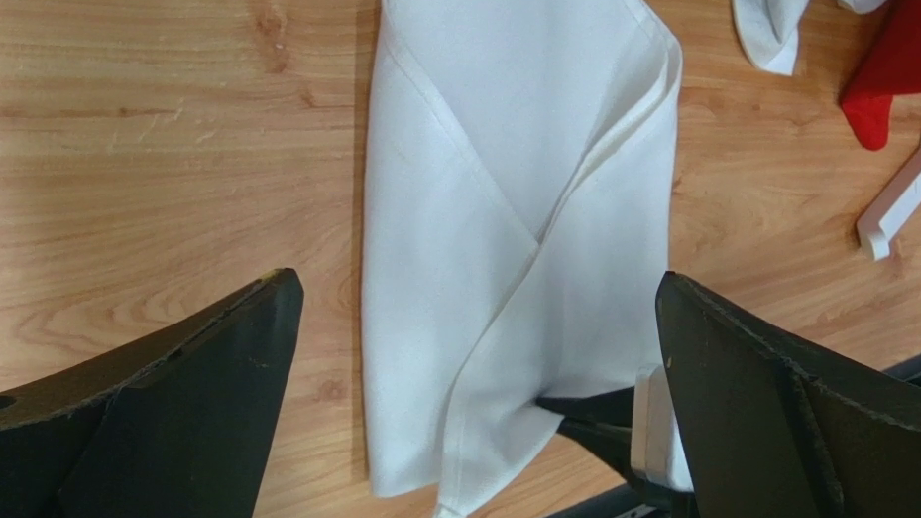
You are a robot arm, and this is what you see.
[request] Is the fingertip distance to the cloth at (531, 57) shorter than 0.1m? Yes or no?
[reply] no
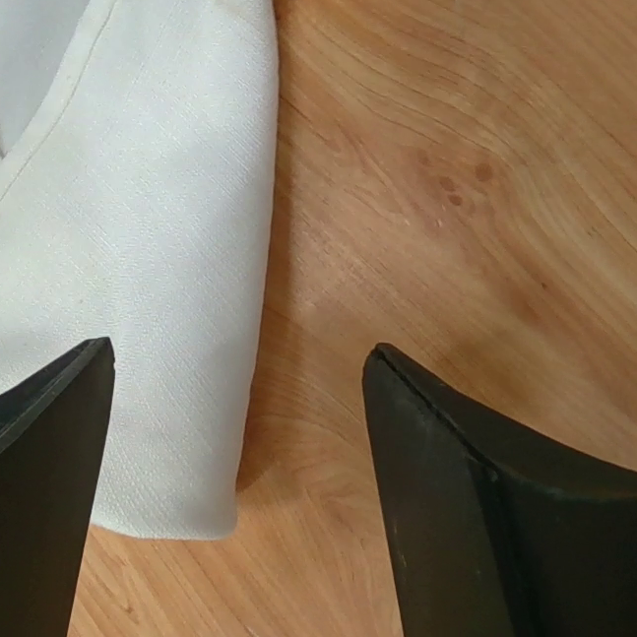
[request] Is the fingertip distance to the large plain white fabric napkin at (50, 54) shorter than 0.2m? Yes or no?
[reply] yes
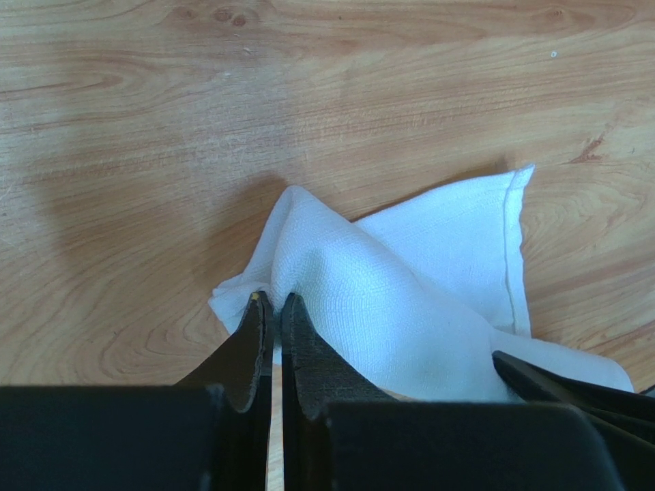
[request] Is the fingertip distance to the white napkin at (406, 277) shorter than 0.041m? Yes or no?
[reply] no
